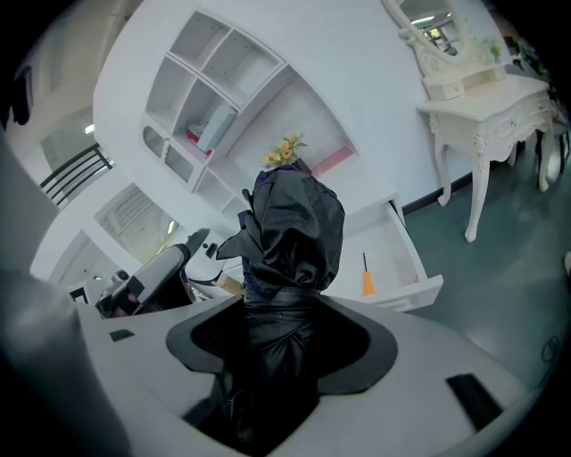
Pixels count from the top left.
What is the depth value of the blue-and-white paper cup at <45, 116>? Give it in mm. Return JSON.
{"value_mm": null}

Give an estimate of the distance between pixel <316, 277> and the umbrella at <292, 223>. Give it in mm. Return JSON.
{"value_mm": 43}

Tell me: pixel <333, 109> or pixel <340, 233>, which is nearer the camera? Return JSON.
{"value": "pixel <340, 233>"}

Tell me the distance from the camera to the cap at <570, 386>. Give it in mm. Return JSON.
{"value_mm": null}

